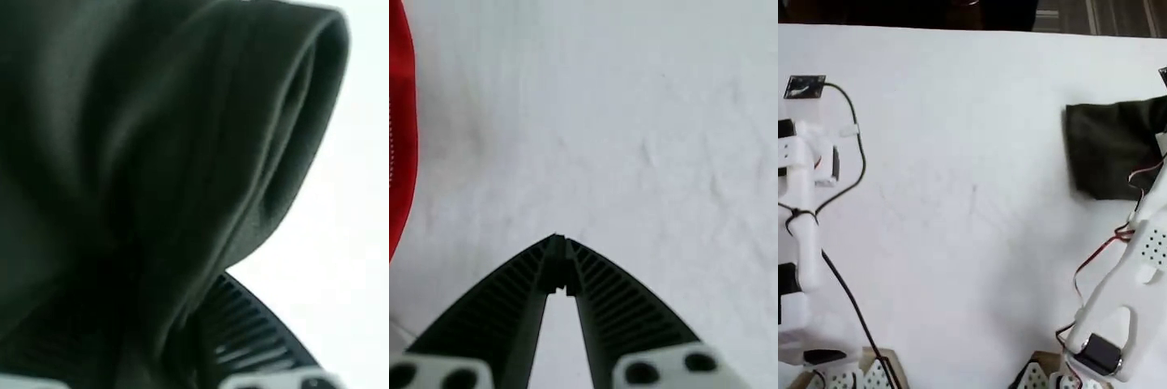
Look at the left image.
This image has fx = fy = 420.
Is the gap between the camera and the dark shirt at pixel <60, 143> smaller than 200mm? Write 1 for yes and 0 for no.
1
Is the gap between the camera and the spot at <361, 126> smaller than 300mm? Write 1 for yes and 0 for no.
1
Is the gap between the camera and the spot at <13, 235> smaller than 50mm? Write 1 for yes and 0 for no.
0
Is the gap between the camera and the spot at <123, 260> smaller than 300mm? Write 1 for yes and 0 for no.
1
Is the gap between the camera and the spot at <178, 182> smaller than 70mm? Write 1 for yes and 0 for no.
0
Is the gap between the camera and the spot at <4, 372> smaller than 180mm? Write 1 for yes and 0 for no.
1
